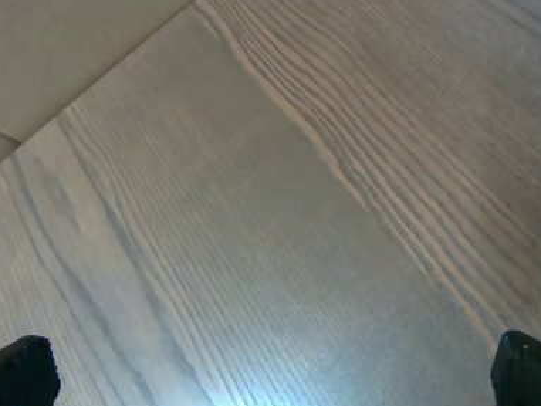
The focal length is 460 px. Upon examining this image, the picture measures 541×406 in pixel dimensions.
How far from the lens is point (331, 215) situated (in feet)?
1.244

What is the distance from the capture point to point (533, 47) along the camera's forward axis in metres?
0.369

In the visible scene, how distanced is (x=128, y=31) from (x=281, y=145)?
0.214 metres

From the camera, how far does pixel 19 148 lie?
0.504m

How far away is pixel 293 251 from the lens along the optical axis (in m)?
0.380

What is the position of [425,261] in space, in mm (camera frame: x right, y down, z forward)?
(116, 44, 348)

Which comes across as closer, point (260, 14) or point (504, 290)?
point (504, 290)

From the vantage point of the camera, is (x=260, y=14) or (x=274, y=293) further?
(x=260, y=14)

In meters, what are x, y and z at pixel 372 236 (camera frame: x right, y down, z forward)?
(0.080, 0.026, 0.365)

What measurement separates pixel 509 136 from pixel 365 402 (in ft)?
0.744

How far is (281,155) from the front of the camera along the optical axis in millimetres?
407

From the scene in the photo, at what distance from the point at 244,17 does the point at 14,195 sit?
1.007 ft

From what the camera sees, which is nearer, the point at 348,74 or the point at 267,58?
the point at 348,74

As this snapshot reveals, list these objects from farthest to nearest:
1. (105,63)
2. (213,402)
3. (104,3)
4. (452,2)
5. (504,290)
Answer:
(105,63)
(104,3)
(452,2)
(213,402)
(504,290)

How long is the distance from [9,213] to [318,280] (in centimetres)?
33.9

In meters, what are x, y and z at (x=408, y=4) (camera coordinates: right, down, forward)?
(0.124, -0.178, 0.412)

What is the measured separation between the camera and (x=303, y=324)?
1.186 feet

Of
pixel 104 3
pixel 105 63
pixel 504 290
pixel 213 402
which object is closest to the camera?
pixel 504 290

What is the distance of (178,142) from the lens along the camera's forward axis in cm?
44.3

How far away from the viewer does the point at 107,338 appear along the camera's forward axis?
0.408 meters

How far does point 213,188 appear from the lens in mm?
418

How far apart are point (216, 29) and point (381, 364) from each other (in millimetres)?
351

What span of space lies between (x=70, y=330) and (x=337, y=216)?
264mm
